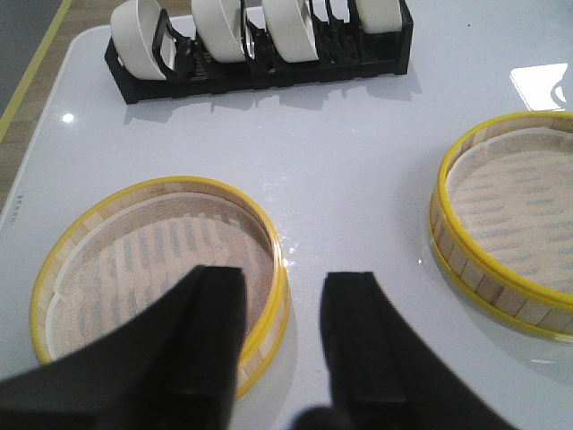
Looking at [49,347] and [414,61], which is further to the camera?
[414,61]

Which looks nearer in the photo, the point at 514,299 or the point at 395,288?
the point at 514,299

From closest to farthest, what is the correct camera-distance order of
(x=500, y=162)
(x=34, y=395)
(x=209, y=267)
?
(x=34, y=395), (x=209, y=267), (x=500, y=162)

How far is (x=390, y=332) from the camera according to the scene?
0.087m

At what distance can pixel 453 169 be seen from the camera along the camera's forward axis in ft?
1.455

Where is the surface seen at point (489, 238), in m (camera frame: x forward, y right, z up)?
(0.411, 0.188, -0.041)

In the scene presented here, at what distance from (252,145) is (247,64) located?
13.5 centimetres

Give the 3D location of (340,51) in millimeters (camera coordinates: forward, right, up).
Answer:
(623, 75, 203)

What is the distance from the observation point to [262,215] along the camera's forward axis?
418 millimetres

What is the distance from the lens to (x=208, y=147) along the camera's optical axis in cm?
56.5

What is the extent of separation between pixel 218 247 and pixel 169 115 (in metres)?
0.249

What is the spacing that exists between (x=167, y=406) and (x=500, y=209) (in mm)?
421

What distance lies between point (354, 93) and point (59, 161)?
40.0cm

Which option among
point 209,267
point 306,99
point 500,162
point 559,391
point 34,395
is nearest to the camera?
point 34,395

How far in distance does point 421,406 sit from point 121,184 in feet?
1.721

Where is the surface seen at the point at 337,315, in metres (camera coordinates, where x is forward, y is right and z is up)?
(0.092, 0.010, -0.025)

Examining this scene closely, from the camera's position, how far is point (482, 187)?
44.7 cm

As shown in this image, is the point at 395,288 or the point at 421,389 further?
the point at 395,288

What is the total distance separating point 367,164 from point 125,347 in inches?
18.38

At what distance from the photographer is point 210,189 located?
45.6 cm

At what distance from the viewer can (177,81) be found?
2.012ft

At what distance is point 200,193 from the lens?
1.527 feet

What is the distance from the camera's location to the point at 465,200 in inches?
17.29
